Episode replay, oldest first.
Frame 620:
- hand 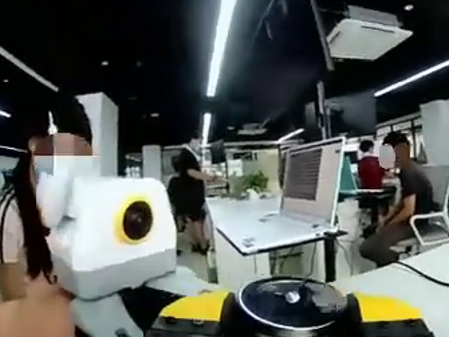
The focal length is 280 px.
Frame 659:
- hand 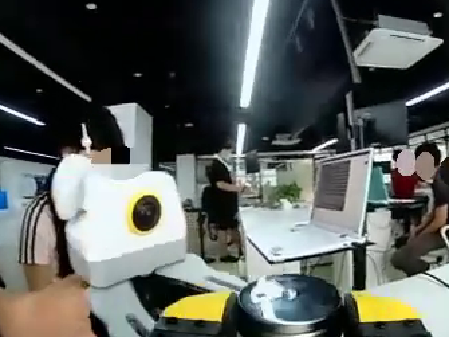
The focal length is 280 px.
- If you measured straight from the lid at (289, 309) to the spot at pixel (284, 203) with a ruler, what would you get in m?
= 3.15
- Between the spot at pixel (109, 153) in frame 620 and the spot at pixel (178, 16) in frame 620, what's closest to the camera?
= spot at pixel (178, 16) in frame 620
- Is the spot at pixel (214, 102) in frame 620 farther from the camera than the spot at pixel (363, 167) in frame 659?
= Yes
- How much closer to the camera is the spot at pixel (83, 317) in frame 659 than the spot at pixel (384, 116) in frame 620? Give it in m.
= 5.32
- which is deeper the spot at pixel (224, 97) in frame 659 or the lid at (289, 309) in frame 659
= spot at pixel (224, 97) in frame 659
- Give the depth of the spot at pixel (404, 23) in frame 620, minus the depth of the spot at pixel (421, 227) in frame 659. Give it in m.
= 0.84
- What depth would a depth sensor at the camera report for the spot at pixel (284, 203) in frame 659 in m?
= 3.16
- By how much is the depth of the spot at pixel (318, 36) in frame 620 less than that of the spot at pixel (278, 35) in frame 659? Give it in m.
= 2.72
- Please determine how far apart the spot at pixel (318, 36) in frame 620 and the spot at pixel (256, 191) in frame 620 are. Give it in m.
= 2.85
